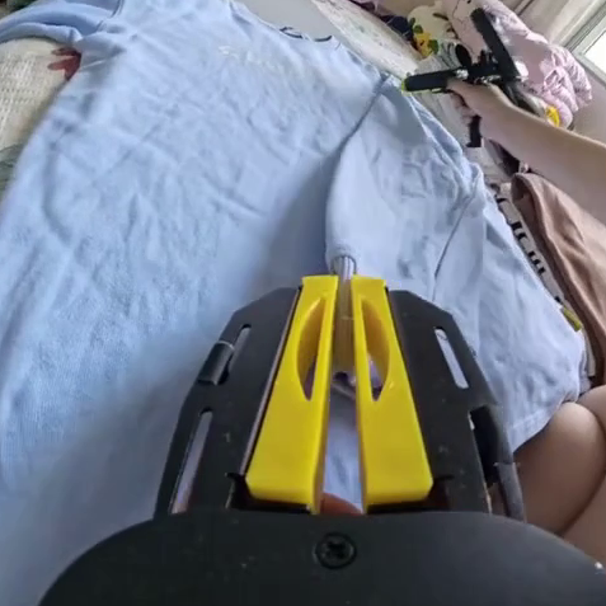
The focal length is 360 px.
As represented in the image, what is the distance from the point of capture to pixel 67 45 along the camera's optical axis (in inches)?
10.67

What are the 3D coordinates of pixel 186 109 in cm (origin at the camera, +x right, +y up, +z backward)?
(-10.5, 16.2, -27.1)

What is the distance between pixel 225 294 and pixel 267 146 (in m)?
0.167

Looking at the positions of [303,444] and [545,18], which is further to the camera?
[545,18]

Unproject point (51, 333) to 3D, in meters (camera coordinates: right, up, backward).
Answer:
(-0.109, -0.015, -0.135)

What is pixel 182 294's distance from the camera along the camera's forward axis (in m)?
0.180

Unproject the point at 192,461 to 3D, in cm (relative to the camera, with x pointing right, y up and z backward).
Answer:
(-2.4, -3.4, -7.2)

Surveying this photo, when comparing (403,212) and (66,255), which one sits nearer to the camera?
(66,255)

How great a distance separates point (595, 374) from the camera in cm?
42.3

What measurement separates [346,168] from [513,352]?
234 millimetres

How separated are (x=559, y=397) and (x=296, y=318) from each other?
36.5 centimetres

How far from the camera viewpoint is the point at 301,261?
23.6 centimetres

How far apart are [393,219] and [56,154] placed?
0.266 m

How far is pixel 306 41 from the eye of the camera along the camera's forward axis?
54.4 cm

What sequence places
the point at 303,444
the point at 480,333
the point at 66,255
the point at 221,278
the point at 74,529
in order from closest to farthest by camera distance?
the point at 303,444
the point at 74,529
the point at 66,255
the point at 221,278
the point at 480,333

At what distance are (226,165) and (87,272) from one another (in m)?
0.139

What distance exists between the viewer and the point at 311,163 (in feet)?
1.025

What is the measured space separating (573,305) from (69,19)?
0.805 metres

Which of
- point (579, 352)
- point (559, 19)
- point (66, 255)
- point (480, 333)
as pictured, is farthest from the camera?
point (559, 19)

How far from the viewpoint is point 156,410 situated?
14.3 cm

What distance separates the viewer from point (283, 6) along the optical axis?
28.53 inches

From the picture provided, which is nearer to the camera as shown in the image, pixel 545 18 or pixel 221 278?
pixel 221 278

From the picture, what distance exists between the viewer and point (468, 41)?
1.289 metres
